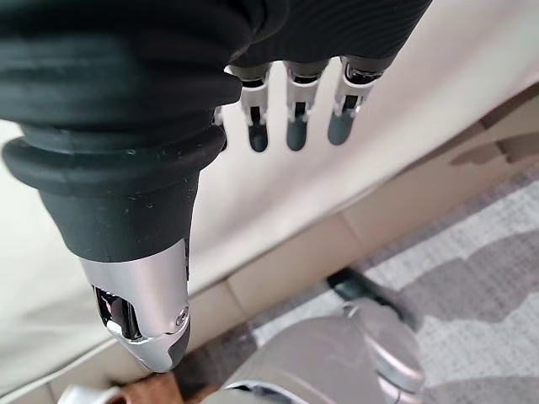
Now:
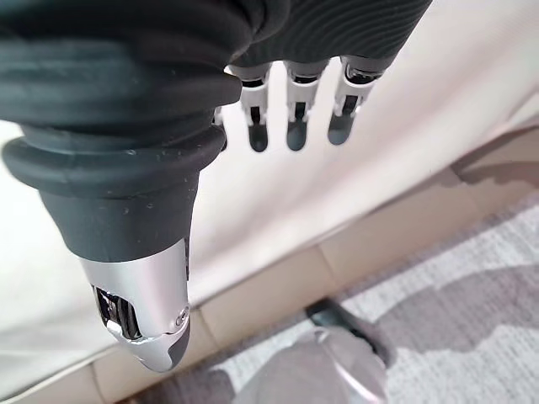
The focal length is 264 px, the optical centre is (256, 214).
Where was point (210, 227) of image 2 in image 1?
[233, 199]
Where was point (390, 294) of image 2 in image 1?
[414, 261]
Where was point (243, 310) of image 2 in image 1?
[268, 281]
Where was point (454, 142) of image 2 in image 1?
[483, 93]
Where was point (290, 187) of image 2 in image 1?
[311, 152]
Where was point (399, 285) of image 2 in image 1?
[424, 252]
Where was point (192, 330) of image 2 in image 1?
[220, 302]
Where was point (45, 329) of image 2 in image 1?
[85, 305]
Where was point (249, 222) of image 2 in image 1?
[271, 192]
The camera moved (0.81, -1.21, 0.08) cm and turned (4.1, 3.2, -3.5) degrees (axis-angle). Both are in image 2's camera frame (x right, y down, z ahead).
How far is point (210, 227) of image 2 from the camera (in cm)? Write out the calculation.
Match in image 1: (233, 199)
Lens distortion: small
Without the rotation = (233, 199) rotated by (-4.1, -3.2, 3.5) degrees = (218, 216)
Disparity in y = 216 - 227 = -11 px
Pixels from centre = 216 - 214 = 2 px
Depth = (focal length * move down - pixels from centre * move ahead) / disparity = (264 * (-1.21) - 2 * 0.08) / (-11) = (-319.44 - 0.16) / (-11) = -319.6 / (-11) = 29.1 cm
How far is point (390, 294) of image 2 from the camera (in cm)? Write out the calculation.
Match in image 1: (414, 261)
Lens distortion: small
Without the rotation = (414, 261) rotated by (-4.1, -3.2, 3.5) degrees = (393, 288)
Disparity in y = 288 - 294 = -6 px, too small to triangulate
Depth by eye: about 59.3 cm
